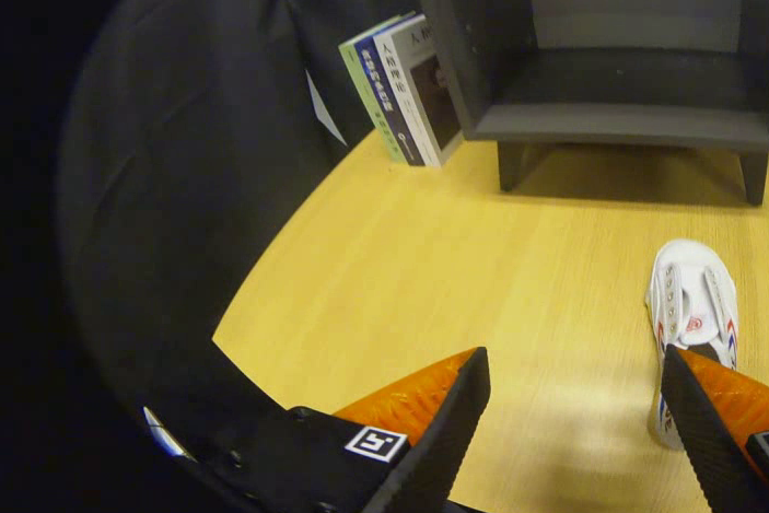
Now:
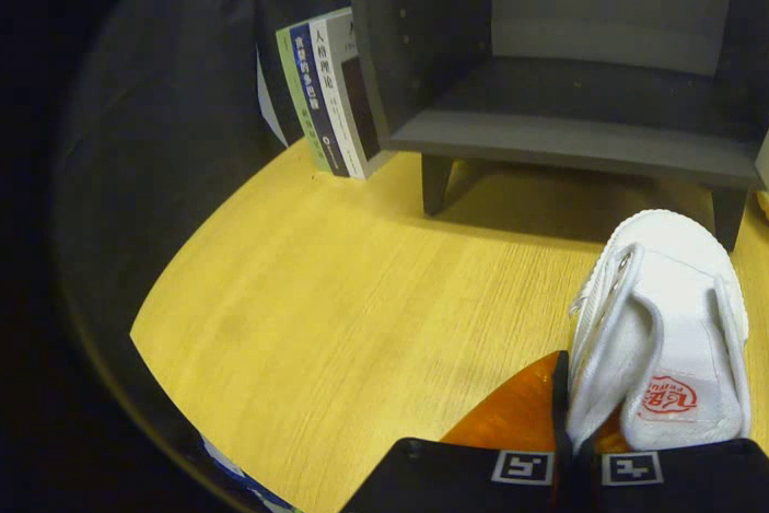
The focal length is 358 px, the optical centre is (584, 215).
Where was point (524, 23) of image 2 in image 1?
[563, 19]
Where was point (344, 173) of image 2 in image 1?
[419, 163]
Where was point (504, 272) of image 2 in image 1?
[576, 232]
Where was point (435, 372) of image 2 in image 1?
[527, 315]
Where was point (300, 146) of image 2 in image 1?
[367, 144]
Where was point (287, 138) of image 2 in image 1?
[347, 139]
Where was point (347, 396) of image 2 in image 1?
[450, 345]
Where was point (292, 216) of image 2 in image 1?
[375, 204]
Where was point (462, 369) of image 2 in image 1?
[549, 310]
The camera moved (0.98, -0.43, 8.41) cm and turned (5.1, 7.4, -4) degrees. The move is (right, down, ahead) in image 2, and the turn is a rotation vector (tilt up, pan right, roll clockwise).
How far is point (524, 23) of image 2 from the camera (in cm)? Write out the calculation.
Match in image 1: (563, 19)
Lens distortion: too large to triangulate
Estimated depth ≈ 45.8 cm
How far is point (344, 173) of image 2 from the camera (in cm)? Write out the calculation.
Match in image 1: (419, 163)
Lens distortion: too large to triangulate
Estimated depth ≈ 44.3 cm
